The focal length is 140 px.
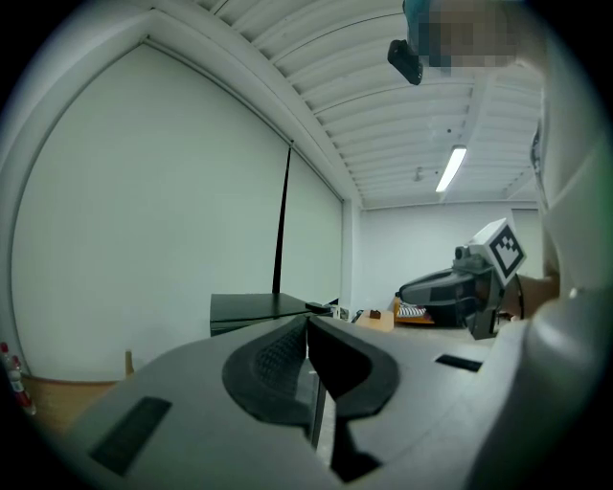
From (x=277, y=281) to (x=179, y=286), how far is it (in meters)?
0.80

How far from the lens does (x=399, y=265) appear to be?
3.15m

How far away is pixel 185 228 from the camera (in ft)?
2.21

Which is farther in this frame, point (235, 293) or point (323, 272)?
point (323, 272)

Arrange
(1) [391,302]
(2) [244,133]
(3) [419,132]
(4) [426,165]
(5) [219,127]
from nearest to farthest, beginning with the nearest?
(5) [219,127]
(2) [244,133]
(3) [419,132]
(4) [426,165]
(1) [391,302]

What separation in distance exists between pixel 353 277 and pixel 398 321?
52.62 inches

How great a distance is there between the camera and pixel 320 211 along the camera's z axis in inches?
82.94

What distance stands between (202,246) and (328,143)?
199.3 cm

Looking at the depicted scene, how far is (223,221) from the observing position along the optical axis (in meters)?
0.89

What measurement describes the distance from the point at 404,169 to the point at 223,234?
2996 mm

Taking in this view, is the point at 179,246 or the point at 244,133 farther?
the point at 244,133

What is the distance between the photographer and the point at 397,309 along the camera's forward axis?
2.55 meters

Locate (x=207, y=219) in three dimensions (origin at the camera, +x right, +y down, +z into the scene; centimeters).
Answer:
(-60.9, -16.1, 79.0)

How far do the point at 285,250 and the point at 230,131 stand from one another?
114.5 centimetres

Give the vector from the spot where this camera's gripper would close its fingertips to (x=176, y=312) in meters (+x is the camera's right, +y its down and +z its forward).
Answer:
(-0.718, 0.317, 0.486)

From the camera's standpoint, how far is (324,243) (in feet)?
7.13

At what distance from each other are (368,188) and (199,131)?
318.6 cm

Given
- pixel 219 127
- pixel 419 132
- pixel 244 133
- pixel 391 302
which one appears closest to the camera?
pixel 219 127

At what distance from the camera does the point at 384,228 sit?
3.46 metres

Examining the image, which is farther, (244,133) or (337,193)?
(337,193)

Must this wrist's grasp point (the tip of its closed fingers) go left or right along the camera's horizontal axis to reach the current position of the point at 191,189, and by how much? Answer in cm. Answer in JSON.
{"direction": "left", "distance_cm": 68.3}

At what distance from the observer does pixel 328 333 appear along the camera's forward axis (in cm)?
7.8

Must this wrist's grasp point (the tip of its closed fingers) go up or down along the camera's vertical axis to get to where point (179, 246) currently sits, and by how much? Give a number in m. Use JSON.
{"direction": "up", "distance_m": 0.048}

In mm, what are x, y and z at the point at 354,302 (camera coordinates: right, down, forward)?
(1041, 1219, 2851)

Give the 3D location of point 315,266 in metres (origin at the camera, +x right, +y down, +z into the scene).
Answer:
(0.133, 0.283, 1.915)

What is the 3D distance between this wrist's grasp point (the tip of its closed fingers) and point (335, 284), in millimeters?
2576

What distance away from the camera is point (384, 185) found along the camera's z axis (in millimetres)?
2783
